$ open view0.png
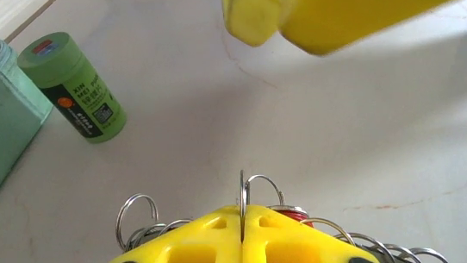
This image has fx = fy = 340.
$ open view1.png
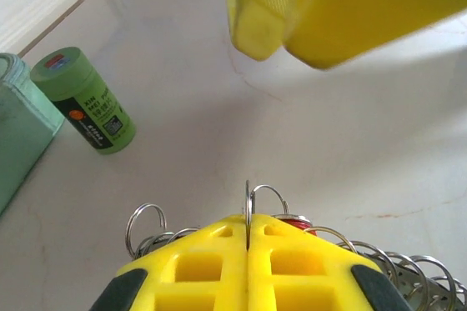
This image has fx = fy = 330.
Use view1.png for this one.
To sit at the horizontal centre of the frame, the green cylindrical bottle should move right.
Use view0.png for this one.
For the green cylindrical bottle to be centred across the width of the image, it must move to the right.
